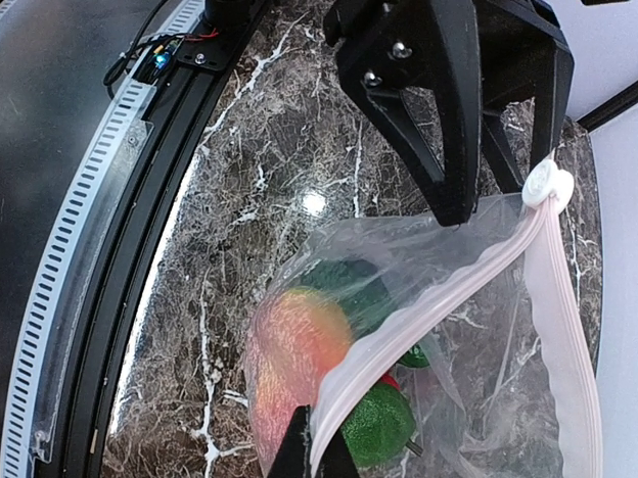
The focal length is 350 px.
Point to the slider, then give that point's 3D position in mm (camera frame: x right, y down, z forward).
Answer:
(547, 184), at (69, -17, 89)

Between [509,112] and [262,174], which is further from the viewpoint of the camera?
[509,112]

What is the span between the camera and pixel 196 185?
36.3 centimetres

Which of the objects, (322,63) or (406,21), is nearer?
(406,21)

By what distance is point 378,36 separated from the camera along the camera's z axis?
105 millimetres

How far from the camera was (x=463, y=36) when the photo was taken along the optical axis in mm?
84

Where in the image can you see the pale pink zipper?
[445,296]

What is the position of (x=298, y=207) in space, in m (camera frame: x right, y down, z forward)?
(-0.023, -0.034, 0.386)

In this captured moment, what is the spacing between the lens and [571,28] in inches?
17.85

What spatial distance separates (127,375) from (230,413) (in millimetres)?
112

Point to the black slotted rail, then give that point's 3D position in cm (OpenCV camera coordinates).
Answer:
[100,290], at (-22.8, 5.4, 31.5)

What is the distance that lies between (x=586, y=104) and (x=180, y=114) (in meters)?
0.813

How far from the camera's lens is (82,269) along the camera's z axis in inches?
12.14

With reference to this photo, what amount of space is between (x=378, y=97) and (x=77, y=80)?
0.437 meters

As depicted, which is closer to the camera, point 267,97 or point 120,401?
point 120,401

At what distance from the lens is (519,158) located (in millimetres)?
505

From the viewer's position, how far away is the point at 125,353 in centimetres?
30.3

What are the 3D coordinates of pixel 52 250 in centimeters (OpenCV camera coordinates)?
(-28.7, 1.2, 30.3)

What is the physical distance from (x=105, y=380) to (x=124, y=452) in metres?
0.080

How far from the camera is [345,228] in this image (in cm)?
38.9
